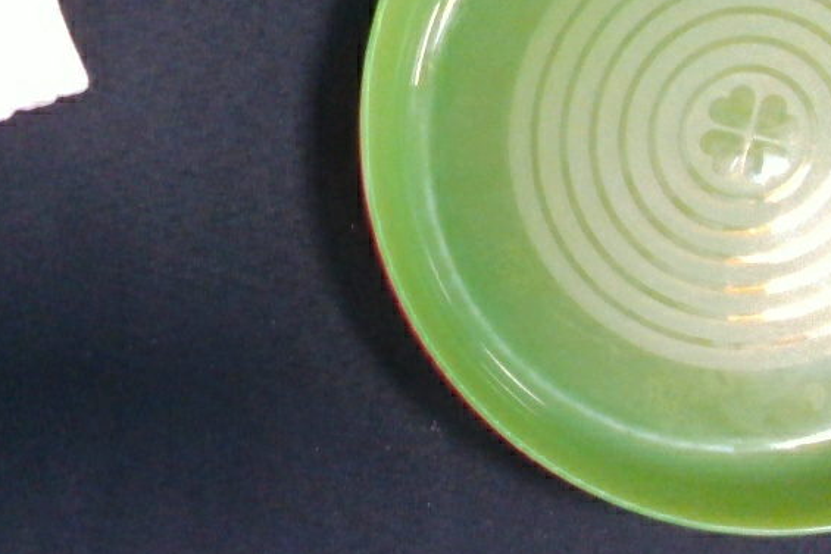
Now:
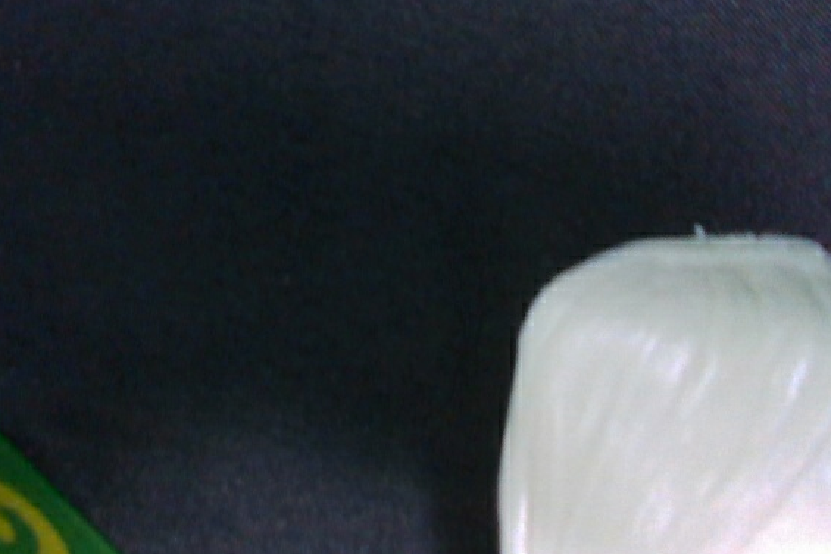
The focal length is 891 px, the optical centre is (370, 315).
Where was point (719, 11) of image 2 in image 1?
out of view
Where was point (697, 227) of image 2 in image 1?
out of view
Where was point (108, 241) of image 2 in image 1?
out of view
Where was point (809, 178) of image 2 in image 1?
out of view
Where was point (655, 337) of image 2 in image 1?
out of view
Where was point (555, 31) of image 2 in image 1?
out of view
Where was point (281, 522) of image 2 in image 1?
out of view
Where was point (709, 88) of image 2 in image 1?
out of view
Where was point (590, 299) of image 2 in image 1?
out of view
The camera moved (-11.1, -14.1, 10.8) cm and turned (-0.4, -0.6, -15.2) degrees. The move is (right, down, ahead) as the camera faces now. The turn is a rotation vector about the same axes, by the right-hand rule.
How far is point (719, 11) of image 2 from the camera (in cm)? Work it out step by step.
Match in image 1: out of view, so can't triangulate
Estimated depth ≈ 12.1 cm
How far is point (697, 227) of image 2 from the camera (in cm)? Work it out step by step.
Match in image 1: out of view, so can't triangulate
Estimated depth ≈ 12.1 cm
